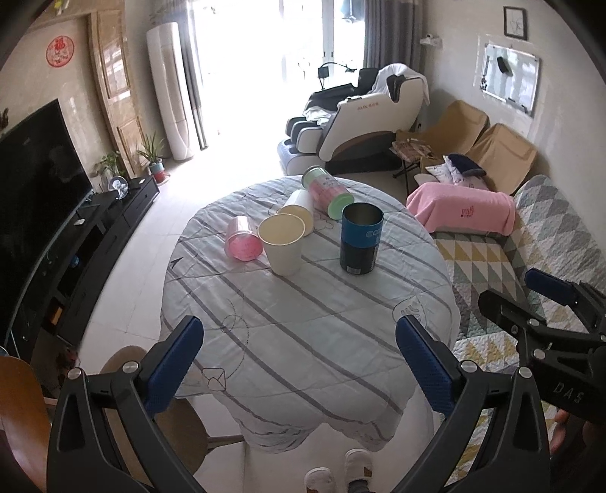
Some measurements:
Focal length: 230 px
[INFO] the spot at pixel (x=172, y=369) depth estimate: 7.4 centimeters
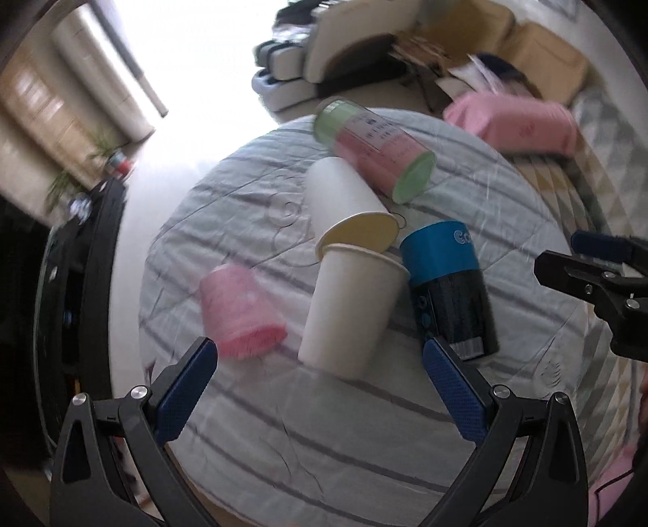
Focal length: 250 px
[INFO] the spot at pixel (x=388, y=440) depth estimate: 17.3 centimeters
